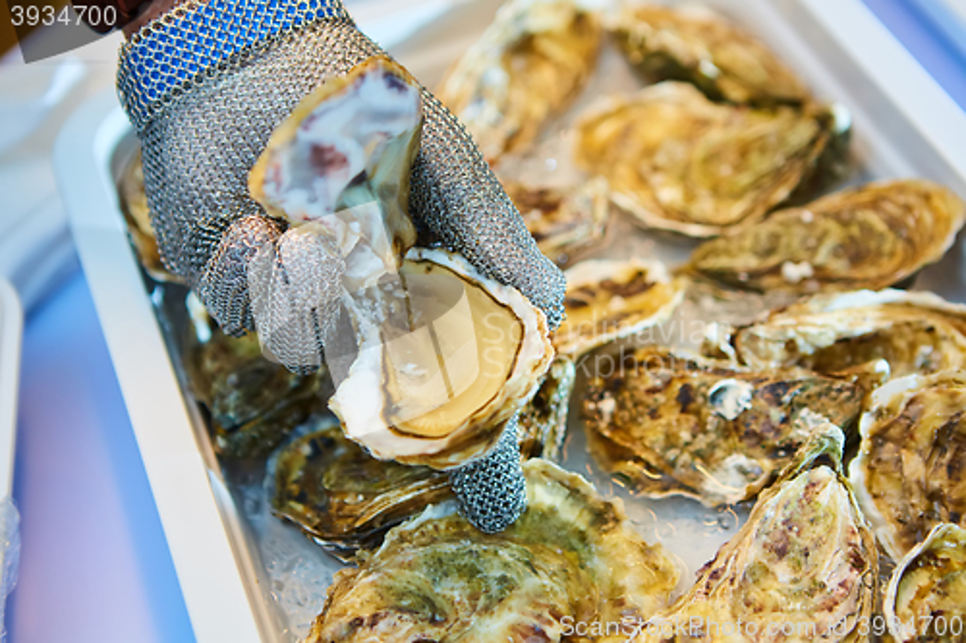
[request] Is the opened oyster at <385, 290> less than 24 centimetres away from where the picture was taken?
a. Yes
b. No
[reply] b
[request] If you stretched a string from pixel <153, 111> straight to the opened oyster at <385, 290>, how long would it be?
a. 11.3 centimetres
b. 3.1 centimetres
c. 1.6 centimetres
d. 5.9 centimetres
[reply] a
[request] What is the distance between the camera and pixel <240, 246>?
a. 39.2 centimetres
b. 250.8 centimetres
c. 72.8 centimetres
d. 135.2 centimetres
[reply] a
